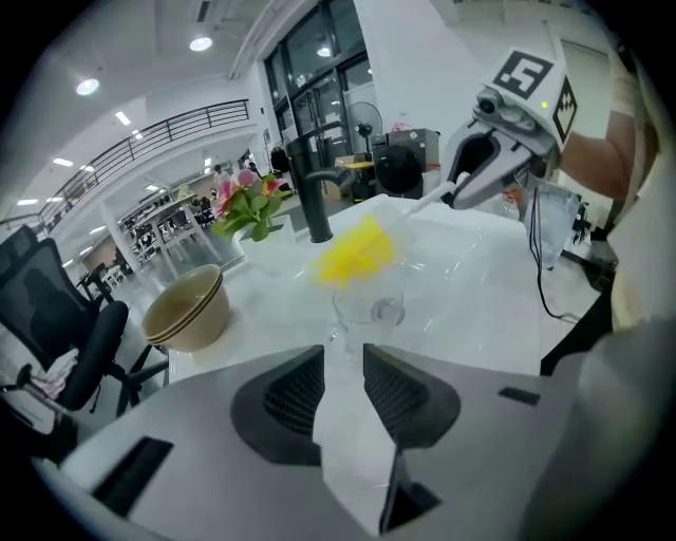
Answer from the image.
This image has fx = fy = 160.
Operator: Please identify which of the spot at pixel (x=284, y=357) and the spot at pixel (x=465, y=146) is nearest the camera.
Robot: the spot at pixel (x=284, y=357)
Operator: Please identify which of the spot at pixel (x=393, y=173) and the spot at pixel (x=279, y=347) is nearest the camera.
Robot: the spot at pixel (x=279, y=347)
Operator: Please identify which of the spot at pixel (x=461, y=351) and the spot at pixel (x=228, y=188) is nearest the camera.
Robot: the spot at pixel (x=461, y=351)
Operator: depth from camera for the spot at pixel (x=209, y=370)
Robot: around 120 millimetres
